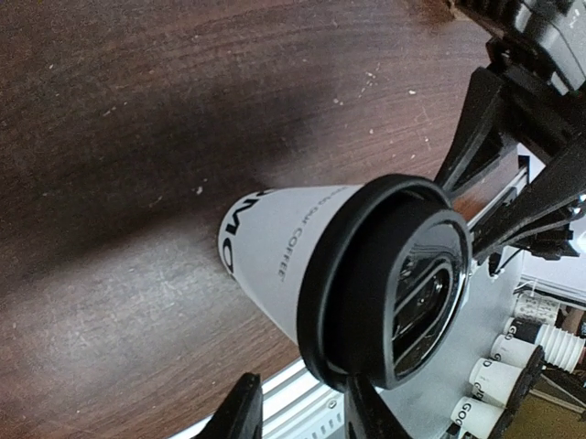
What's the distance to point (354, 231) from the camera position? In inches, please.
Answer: 3.6 in
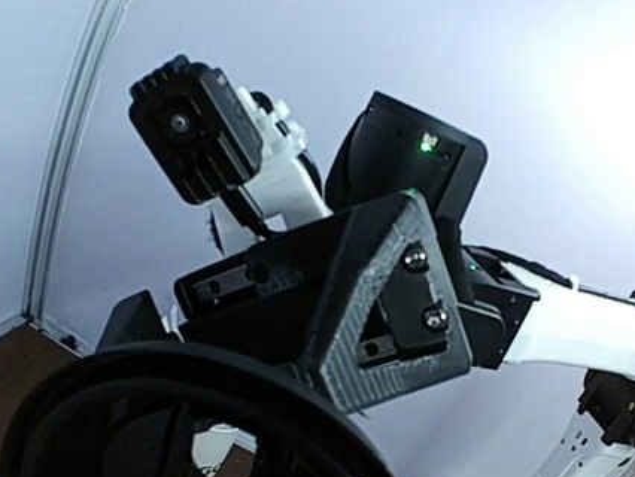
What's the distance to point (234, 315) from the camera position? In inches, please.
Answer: 7.9 in
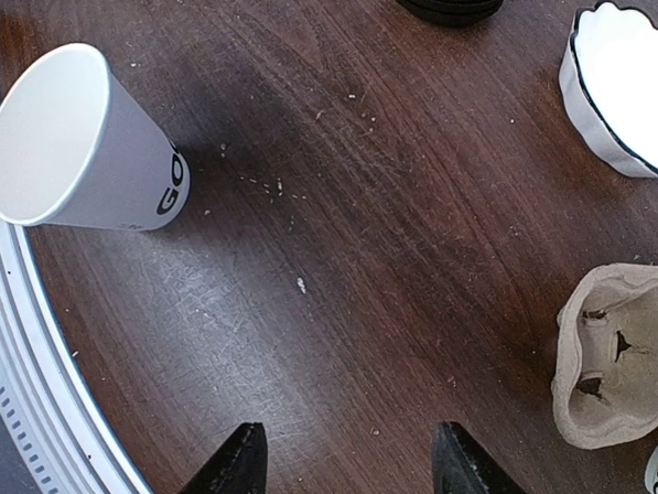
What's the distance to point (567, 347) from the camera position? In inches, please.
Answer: 6.3 in
